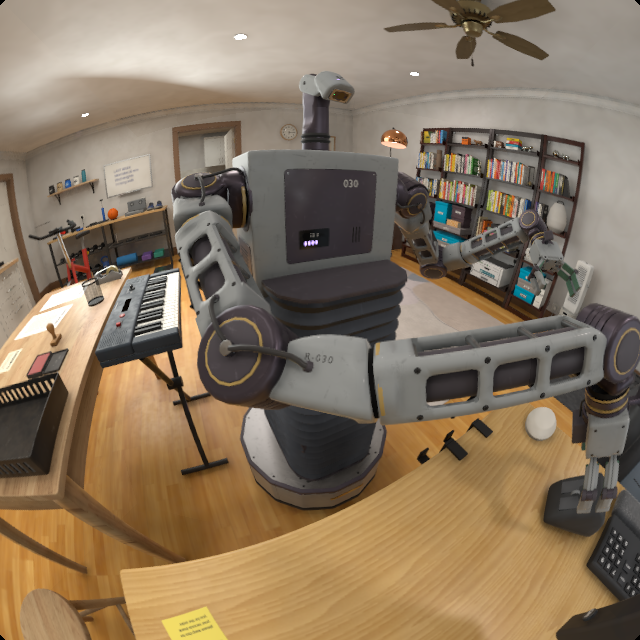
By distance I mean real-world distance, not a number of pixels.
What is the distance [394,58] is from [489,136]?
133.6 centimetres

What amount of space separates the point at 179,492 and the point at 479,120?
4.16 meters

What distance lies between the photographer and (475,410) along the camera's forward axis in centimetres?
19.7

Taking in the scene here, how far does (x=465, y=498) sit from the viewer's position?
0.33 metres

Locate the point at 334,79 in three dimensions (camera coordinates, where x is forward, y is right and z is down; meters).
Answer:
(0.374, 0.028, -0.461)

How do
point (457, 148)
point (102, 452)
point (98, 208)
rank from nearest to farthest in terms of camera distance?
1. point (102, 452)
2. point (457, 148)
3. point (98, 208)

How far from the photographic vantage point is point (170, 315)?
0.77 meters

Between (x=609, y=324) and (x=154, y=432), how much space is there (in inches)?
66.76

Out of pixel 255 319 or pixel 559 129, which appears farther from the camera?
pixel 559 129

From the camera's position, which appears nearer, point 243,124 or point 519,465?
point 519,465

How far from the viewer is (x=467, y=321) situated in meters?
2.20

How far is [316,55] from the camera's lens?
1.72 metres

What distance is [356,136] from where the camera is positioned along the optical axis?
13.869ft

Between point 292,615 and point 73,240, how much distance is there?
5.11 meters

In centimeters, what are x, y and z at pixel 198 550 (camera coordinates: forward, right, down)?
(71.7, -48.0, 91.1)

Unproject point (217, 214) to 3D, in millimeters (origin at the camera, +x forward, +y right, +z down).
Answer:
(384, -162, -167)

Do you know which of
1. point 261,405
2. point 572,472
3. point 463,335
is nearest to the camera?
point 463,335

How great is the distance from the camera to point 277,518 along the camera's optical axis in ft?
2.91

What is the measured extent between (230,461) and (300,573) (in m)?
1.01

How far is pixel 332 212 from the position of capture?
0.52 m

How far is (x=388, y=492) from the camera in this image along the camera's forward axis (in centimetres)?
35.4

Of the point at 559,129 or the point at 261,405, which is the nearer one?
the point at 261,405

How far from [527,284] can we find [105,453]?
3.54 meters
